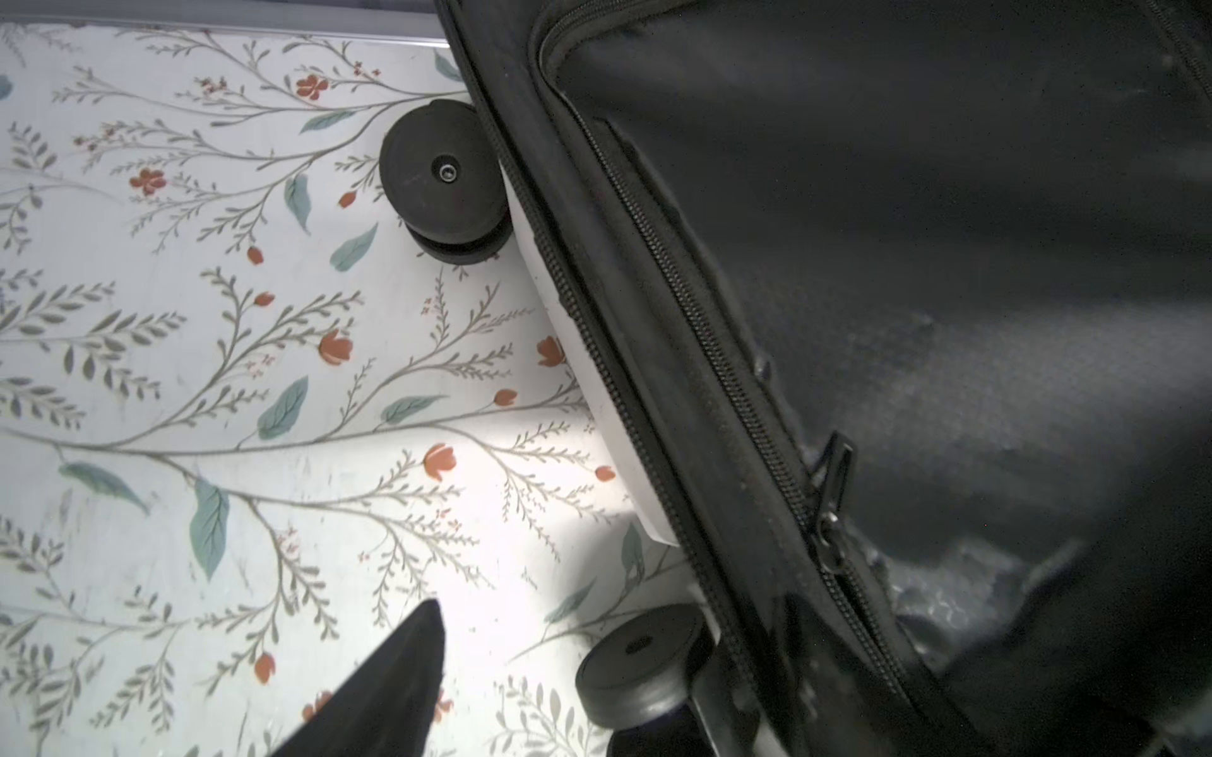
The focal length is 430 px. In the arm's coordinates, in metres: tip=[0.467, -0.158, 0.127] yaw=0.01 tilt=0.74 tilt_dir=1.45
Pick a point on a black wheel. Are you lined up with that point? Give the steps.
Black wheel: pixel (444, 187)
Spot straight below the gripper: (575, 560)
Error right in the image ≈ -0.061 m
Error up in the image ≈ 0.149 m
Image right, in the arm's axes = (cos(yaw), sin(yaw)) = (cos(0.01), sin(0.01)) = (1.000, 0.010)
Image up, in the arm's axes = (-sin(yaw), cos(yaw)) = (-0.010, 1.000)
Move = error right * image right + error up * image up = -0.061 * (1.000, 0.010) + 0.149 * (-0.010, 1.000) = (-0.062, 0.148) m
Goal = tip + move = (0.467, -0.158) + (-0.062, 0.148) = (0.405, -0.010) m
Length of the move = sqrt((-0.062)^2 + 0.148^2) = 0.160 m
Lined up (within 0.02 m)? 0.160 >= 0.02, so no
